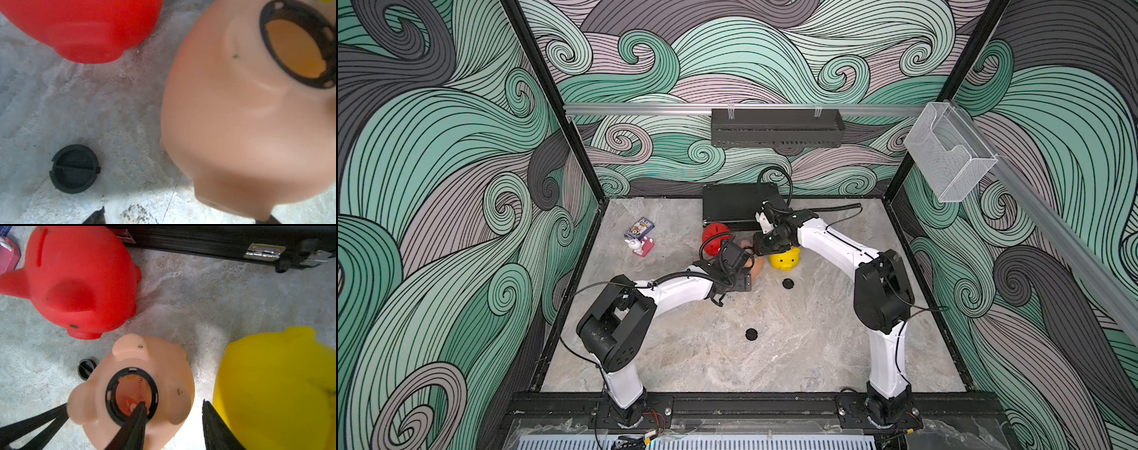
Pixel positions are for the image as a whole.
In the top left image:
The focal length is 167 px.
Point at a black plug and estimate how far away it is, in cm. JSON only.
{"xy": [75, 168], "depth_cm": 13.2}
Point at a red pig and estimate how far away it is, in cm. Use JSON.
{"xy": [73, 8], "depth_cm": 7.7}
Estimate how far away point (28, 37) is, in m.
0.141
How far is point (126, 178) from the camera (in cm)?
14.4
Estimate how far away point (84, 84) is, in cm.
14.5
